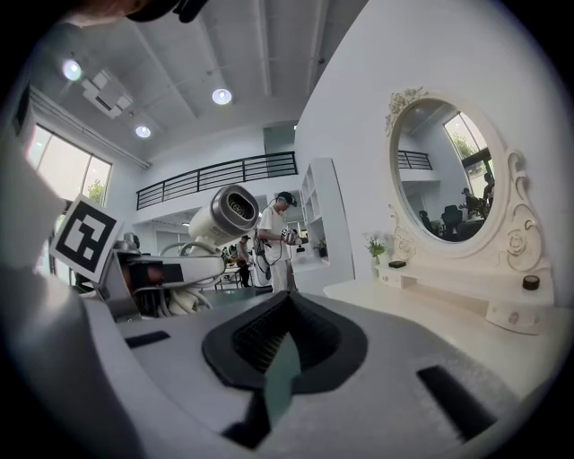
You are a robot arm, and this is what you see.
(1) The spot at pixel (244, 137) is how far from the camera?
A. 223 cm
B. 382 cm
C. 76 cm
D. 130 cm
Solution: B.
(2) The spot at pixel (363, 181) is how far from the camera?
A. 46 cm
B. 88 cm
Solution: B.
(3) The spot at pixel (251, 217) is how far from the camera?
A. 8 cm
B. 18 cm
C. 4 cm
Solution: B.
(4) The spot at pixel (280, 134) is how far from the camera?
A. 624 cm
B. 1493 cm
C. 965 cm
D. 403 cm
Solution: D.
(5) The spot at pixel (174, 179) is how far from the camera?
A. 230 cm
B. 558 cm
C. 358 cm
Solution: C.
